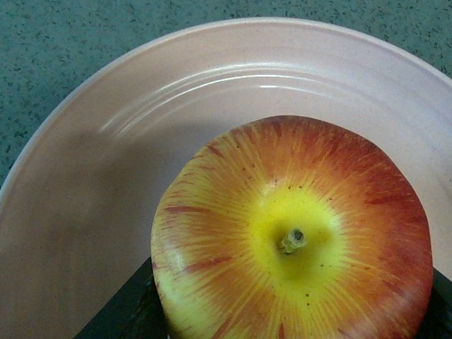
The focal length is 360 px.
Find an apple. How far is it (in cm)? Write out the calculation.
Position in the image: (292, 245)
Opposite edges: (151, 252), (430, 252)
Span in the image = 430 - 151 = 279 px
Real span ~ 6.0 cm
Depth = focal length * real span / span in the image = 360 * 6.0 / 279 = 7.7 cm
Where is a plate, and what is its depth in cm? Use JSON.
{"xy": [66, 239], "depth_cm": 13.0}
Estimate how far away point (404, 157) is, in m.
0.152
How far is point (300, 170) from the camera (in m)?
0.081
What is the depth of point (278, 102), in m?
0.163
